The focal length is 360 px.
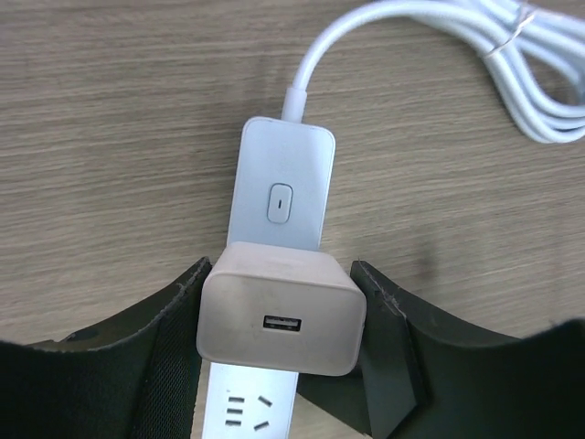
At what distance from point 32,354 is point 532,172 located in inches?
11.36

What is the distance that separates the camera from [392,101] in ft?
0.72

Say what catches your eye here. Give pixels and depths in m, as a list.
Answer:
- socket strip (279, 192): 0.166 m

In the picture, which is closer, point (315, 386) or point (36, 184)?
point (36, 184)

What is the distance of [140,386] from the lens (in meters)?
0.07

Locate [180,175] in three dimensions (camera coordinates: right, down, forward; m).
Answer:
(-0.064, -0.026, 0.204)

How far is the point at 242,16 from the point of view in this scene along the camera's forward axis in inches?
7.68

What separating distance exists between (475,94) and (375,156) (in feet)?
0.26

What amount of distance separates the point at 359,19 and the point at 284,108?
0.209 feet

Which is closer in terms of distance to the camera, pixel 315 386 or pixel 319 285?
pixel 319 285

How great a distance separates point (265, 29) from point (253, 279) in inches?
6.00

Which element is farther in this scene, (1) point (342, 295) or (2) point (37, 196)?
(2) point (37, 196)

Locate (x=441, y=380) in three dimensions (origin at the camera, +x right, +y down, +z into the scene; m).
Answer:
(0.025, 0.027, 0.061)

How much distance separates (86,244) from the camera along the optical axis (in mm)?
201

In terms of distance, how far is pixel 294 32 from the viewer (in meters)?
0.20

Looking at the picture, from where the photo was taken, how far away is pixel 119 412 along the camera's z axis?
0.06m

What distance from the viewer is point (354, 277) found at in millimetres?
130

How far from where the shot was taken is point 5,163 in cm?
18.6
